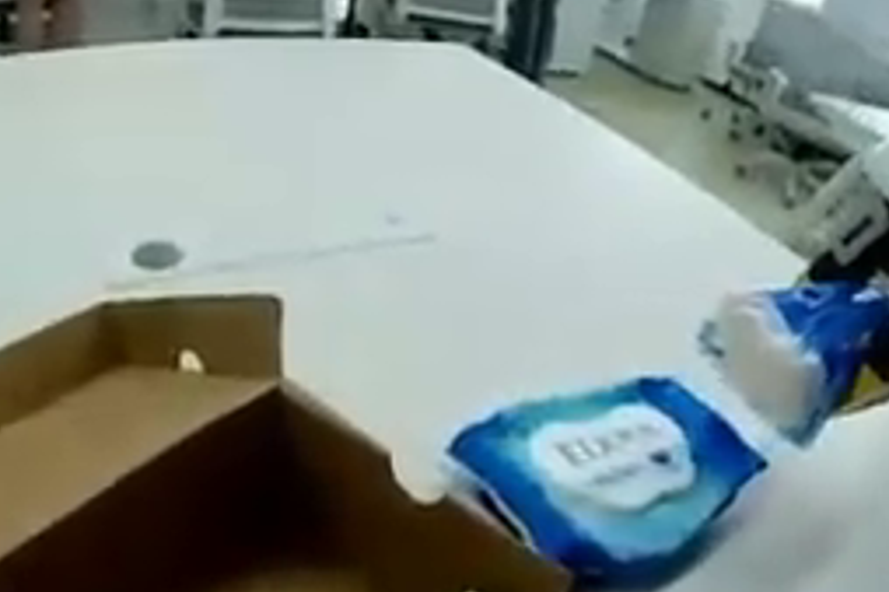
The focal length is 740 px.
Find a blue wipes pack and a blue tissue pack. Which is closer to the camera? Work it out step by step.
Blue wipes pack: at (792, 345), depth ≈ 36.2 cm
Blue tissue pack: at (614, 474), depth ≈ 39.9 cm
Compare the depths: 36.2 < 39.9
Closer to the camera: blue wipes pack
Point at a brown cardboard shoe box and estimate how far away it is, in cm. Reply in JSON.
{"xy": [103, 516], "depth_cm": 25.1}
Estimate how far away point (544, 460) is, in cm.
39.7
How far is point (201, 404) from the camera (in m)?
0.307
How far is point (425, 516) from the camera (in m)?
0.295
